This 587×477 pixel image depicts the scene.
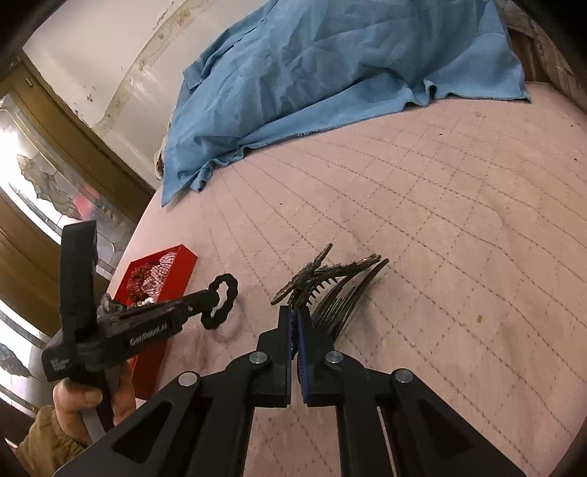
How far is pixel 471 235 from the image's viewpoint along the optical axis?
14.1cm

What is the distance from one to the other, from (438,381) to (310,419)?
93 millimetres

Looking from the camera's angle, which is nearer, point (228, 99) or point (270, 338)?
point (270, 338)

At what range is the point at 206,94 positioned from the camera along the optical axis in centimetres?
49.7

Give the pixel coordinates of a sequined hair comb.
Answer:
[323,283]

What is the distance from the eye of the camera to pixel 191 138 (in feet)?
1.628

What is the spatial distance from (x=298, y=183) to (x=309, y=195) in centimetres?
3.8

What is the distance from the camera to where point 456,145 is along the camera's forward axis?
0.191 metres

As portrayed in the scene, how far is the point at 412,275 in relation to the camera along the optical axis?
0.513 ft

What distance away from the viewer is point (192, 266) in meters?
0.325

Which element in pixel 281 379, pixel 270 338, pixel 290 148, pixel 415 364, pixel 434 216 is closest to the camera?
pixel 281 379

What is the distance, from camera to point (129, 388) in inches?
4.94

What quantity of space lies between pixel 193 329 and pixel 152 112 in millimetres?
1080

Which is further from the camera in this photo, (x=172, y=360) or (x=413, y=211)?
(x=172, y=360)

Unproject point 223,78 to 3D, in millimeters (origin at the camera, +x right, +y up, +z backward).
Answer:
(-170, 450, -429)

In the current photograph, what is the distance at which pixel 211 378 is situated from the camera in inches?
2.61

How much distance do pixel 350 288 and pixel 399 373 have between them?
110 mm

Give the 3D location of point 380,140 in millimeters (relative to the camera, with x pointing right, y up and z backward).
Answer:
(126, 157, -266)
